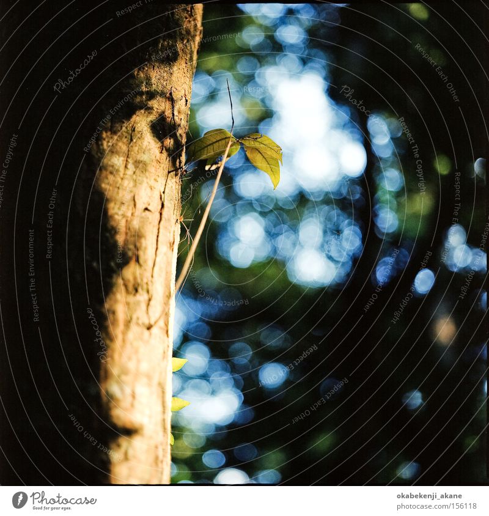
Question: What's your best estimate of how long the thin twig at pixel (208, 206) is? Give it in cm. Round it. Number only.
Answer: 20

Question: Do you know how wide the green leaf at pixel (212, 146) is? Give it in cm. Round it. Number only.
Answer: 3

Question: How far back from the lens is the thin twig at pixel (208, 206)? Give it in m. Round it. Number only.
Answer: 0.56

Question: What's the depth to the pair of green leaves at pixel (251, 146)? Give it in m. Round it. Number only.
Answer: 0.56

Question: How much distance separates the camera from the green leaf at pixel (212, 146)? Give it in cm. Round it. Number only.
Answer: 55

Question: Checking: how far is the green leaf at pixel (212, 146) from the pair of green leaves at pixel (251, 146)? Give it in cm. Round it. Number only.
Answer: 4

